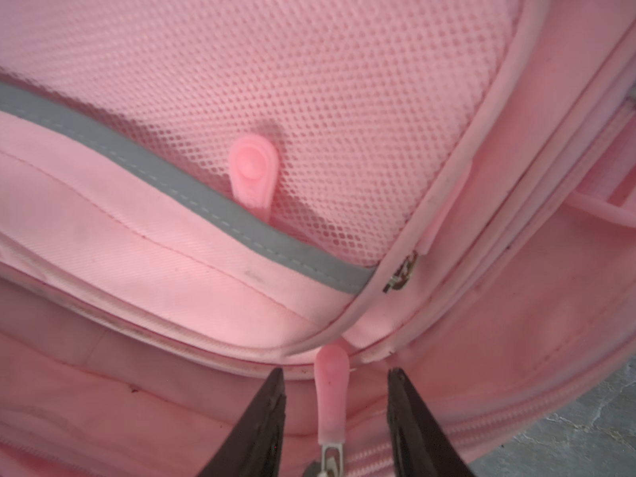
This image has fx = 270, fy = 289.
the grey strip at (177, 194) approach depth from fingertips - 0.013 m
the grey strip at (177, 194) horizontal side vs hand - left
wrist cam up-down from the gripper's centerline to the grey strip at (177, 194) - up 0.062 m
